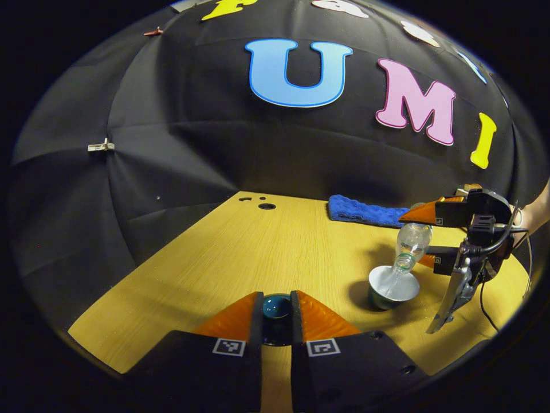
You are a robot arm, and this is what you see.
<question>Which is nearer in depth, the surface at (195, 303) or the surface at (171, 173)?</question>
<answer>That would be the surface at (195, 303).</answer>
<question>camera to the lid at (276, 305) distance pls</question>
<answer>About 4.6 inches.</answer>
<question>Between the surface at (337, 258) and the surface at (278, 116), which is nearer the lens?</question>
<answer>The surface at (337, 258) is closest.</answer>
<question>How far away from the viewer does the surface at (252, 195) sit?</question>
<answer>It's 26.1 inches away.</answer>
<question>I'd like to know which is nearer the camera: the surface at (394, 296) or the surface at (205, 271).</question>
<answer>The surface at (394, 296) is closer.</answer>
